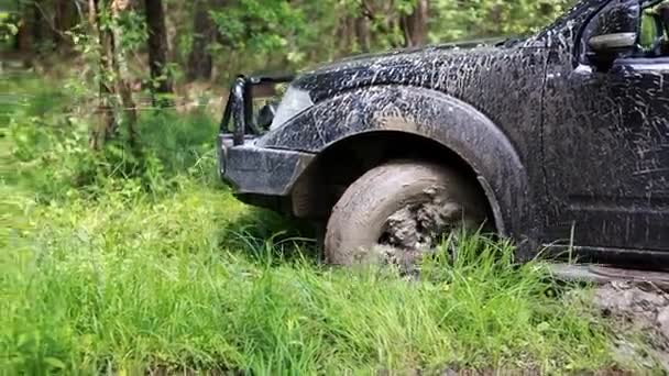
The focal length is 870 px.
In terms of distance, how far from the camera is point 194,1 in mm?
12430

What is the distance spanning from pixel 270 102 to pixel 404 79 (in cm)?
119

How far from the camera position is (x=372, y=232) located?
169 inches

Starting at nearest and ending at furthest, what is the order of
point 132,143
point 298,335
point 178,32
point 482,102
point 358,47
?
point 298,335, point 482,102, point 132,143, point 358,47, point 178,32

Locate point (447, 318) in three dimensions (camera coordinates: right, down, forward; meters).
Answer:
(0.49, 0.56, 3.75)

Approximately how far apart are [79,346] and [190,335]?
0.44 m

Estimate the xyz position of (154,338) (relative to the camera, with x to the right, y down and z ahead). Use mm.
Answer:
(-734, 613, 3545)

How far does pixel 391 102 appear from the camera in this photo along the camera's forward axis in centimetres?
428

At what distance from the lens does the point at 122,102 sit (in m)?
6.45

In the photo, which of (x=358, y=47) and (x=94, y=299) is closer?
(x=94, y=299)

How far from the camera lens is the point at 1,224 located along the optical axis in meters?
3.44

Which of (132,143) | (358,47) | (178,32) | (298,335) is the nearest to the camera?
(298,335)

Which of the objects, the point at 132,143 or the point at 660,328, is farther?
the point at 132,143

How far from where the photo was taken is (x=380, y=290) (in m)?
3.86

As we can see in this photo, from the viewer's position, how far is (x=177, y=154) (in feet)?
21.6

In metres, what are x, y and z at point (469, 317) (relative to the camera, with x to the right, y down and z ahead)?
(0.58, 0.55, 3.72)

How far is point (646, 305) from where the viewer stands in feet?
12.5

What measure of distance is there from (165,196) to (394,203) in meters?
2.23

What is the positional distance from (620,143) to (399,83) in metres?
1.10

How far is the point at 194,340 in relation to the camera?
139 inches

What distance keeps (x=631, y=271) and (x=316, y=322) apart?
1505 mm

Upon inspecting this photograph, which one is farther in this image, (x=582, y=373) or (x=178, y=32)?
(x=178, y=32)

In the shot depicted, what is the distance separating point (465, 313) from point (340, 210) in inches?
35.7
